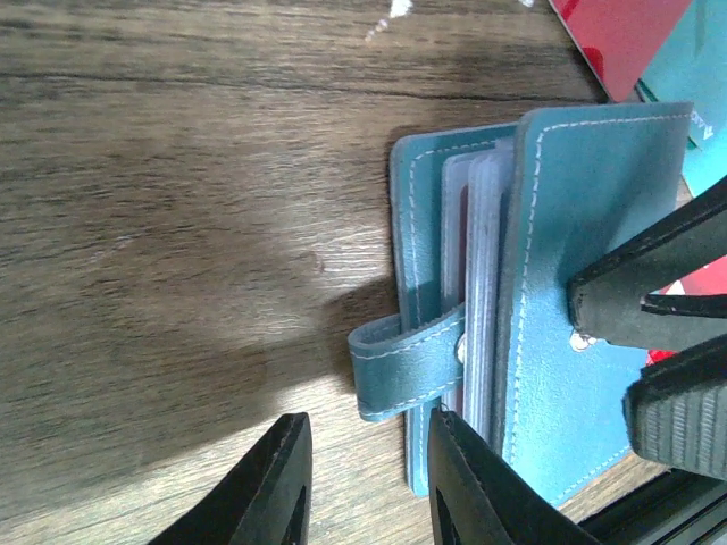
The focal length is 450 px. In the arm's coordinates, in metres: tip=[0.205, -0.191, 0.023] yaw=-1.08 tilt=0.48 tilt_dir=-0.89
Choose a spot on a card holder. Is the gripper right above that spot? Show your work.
Card holder: at (596, 167)
Going straight down, the gripper lands at: (350, 411)
Gap right in the image ~ 0.048 m
Gap up in the image ~ 0.055 m
Image right, in the arm's axes = (cos(yaw), sin(yaw)) = (cos(-1.08), sin(-1.08)) = (0.471, -0.882)
Image up, in the arm's axes = (-sin(yaw), cos(yaw)) = (0.882, 0.471)
Move = gap right * image right + gap up * image up = 0.048 * (0.471, -0.882) + 0.055 * (0.882, 0.471) = (0.071, -0.016) m
Target = tip + move = (0.205, -0.191) + (0.071, -0.016) = (0.276, -0.207) m
Distance to move = sqrt(0.071**2 + (-0.016)**2) = 0.073 m
Lined up (within 0.02 m)? 0.073 >= 0.02, so no
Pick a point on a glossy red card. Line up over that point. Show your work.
Glossy red card: at (619, 34)
Going straight down, the gripper lands at: (350, 411)
Gap right in the image ~ 0.080 m
Gap up in the image ~ 0.084 m
Image right, in the arm's axes = (cos(yaw), sin(yaw)) = (cos(-1.08), sin(-1.08)) = (0.471, -0.882)
Image up, in the arm's axes = (-sin(yaw), cos(yaw)) = (0.882, 0.471)
Move = gap right * image right + gap up * image up = 0.080 * (0.471, -0.882) + 0.084 * (0.882, 0.471) = (0.112, -0.031) m
Target = tip + move = (0.205, -0.191) + (0.112, -0.031) = (0.317, -0.222) m
Distance to move = sqrt(0.112**2 + (-0.031)**2) = 0.116 m
Already lined up (within 0.02 m)? 0.116 >= 0.02, so no
